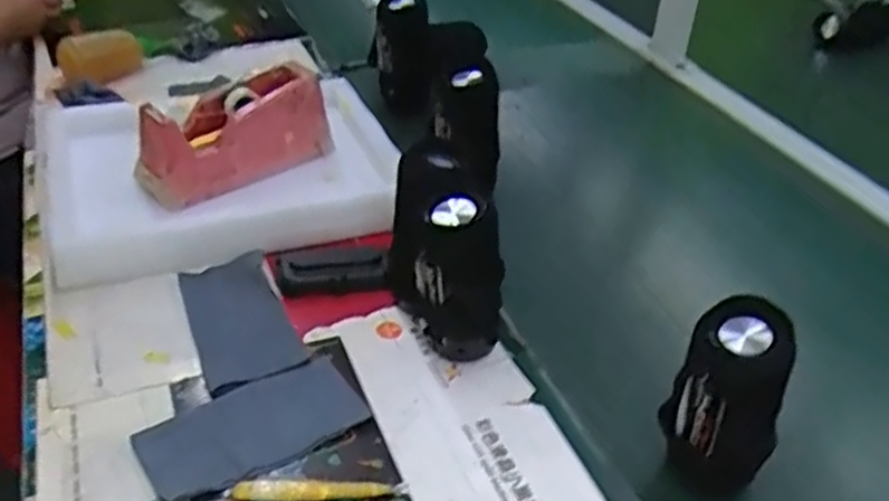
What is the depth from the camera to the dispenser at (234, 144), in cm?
87.7
